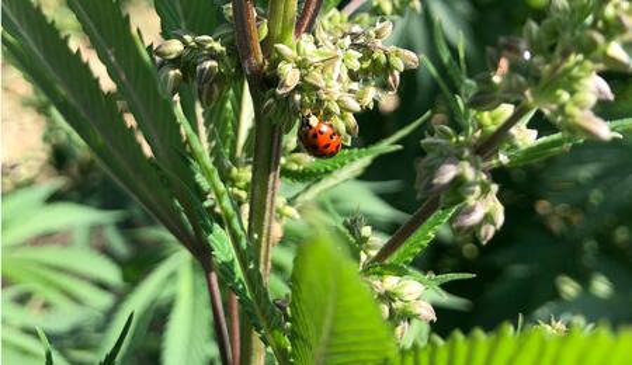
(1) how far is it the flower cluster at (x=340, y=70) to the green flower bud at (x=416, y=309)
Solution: around 1.3 in
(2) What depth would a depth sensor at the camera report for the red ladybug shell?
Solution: around 9.1 in
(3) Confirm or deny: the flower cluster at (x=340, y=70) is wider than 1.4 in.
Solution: no
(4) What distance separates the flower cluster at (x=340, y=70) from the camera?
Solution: around 8.3 in
